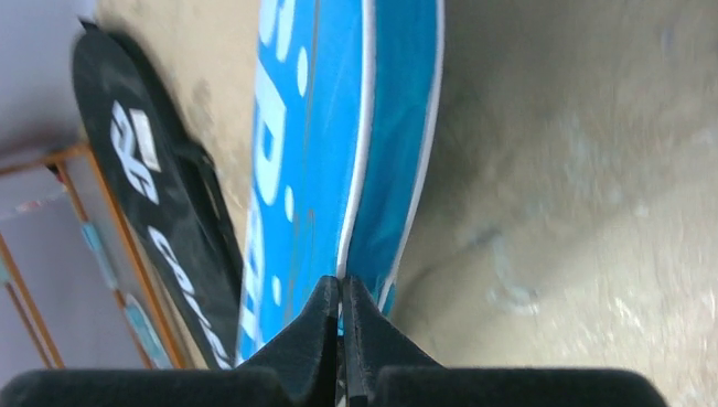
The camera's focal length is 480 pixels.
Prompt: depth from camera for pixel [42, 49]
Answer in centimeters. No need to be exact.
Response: 55

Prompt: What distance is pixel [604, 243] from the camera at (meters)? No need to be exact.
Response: 0.24

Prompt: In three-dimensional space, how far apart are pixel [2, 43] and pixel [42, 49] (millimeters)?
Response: 45

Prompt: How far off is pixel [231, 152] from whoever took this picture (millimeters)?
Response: 436

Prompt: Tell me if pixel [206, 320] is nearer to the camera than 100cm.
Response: Yes

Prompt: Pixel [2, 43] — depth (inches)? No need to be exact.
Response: 20

